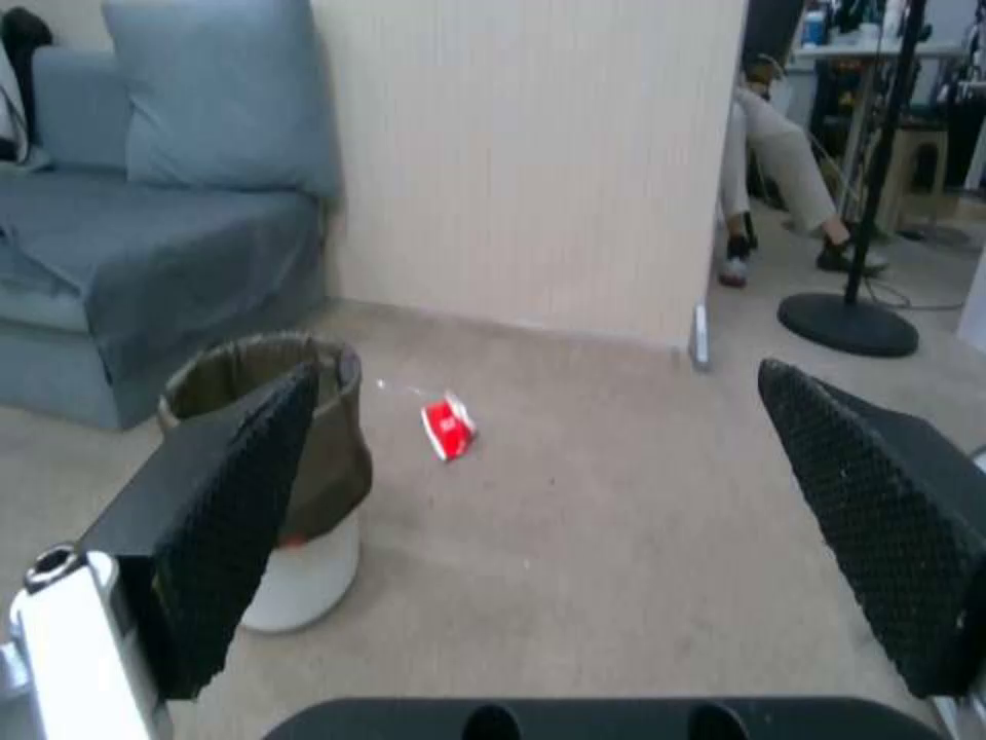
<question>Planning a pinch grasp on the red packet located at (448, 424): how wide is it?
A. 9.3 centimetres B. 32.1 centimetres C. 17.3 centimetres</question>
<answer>A. 9.3 centimetres</answer>
